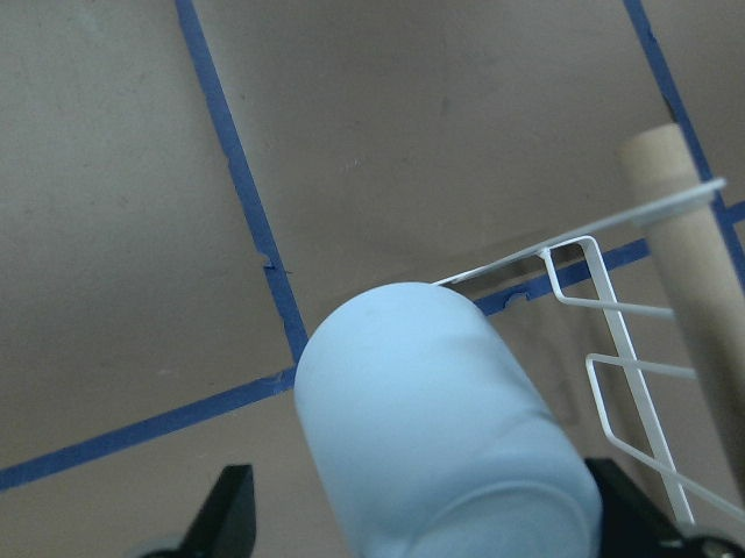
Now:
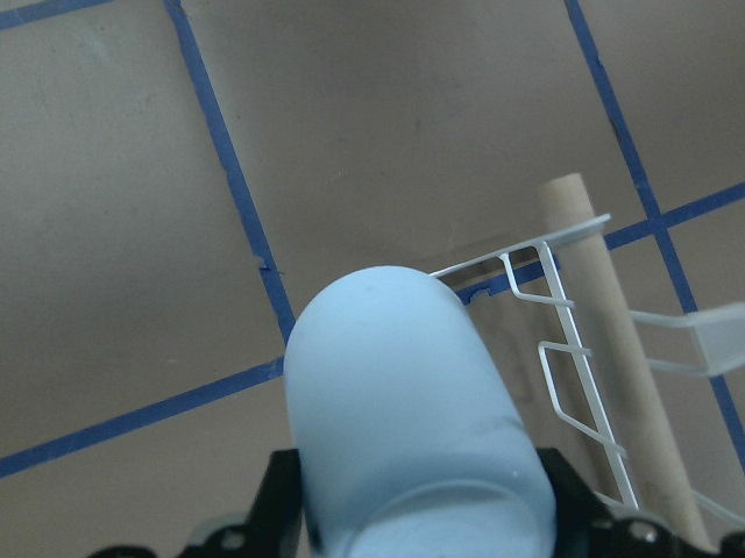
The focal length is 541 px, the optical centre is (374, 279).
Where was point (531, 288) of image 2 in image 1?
[576, 291]
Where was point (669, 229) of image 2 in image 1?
[735, 225]
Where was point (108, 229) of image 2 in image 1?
[95, 222]
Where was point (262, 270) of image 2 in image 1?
[267, 269]
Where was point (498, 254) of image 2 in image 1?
[538, 251]
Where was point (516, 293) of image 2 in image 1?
[559, 297]
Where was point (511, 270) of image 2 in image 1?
[553, 270]
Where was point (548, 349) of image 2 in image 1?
[597, 362]
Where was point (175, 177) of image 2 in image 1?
[170, 163]
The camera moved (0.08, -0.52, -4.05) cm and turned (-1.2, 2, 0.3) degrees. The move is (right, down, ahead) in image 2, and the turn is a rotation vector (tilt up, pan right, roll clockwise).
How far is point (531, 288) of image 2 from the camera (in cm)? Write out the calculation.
In image 1: (576, 291)
Lens distortion: small
With the camera's turn undone = (576, 291) rotated by (1.2, -2, -0.3) degrees = (555, 279)
Disparity in x = 555 - 531 = 24 px
Pixels from centre = 555 - 374 = 181 px
Depth = (focal length · move right - pixels from centre · move ahead) / disparity = (541 · 0.08 - 181 · (-4.05)) / 24 = (43.28 - (-733.05)) / 24 = 776.33 / 24 = 32.3 cm
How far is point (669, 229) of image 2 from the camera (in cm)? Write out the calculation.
In image 1: (735, 225)
Lens distortion: small
With the camera's turn undone = (735, 225) rotated by (1.2, -2, -0.3) degrees = (709, 213)
Disparity in x = 709 - 669 = 40 px
Pixels from centre = 709 - 374 = 335 px
Depth = (focal length · move right - pixels from centre · move ahead) / disparity = (541 · 0.08 - 335 · (-4.05)) / 40 = (43.28 - (-1356.75)) / 40 = 1400.03 / 40 = 35.0 cm
